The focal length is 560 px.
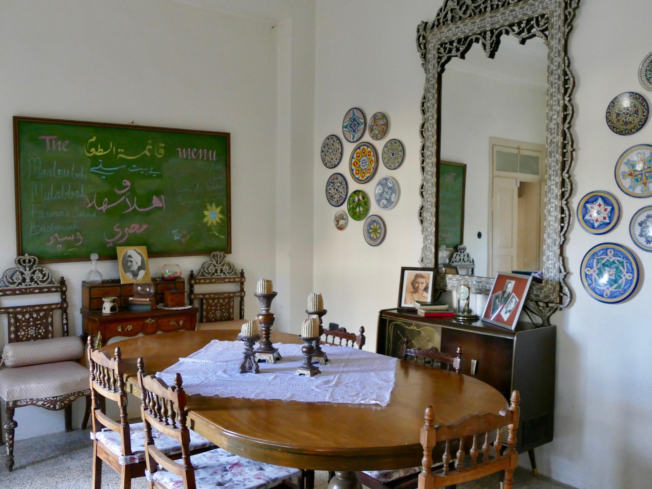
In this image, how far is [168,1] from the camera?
182 inches

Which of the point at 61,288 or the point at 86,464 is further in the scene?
the point at 61,288

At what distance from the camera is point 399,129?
168 inches

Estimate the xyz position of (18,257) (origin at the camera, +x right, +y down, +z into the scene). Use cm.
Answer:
(-220, 10, 402)

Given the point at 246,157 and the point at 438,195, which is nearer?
the point at 438,195

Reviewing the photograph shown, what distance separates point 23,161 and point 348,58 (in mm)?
2665

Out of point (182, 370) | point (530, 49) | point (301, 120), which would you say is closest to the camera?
point (182, 370)

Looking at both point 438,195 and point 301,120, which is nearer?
point 438,195

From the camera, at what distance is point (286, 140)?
5.04m

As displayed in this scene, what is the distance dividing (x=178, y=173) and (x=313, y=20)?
186cm

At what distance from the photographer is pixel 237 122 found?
4996 mm

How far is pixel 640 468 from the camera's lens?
2.91 meters

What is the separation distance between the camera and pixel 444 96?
3.93 m

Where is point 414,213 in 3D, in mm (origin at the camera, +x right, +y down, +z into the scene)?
(654, -231, 4164)

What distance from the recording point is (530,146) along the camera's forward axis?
3348 mm

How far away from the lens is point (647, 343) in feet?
9.48

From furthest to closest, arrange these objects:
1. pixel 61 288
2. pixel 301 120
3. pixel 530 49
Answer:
1. pixel 301 120
2. pixel 61 288
3. pixel 530 49

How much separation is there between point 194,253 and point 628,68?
11.2 feet

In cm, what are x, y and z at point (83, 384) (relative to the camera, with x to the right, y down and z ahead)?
(-160, 92, 370)

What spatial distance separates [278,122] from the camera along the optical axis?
5.18 metres

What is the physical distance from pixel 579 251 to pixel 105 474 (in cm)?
308

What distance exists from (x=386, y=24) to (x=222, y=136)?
166 centimetres

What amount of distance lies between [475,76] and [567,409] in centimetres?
217
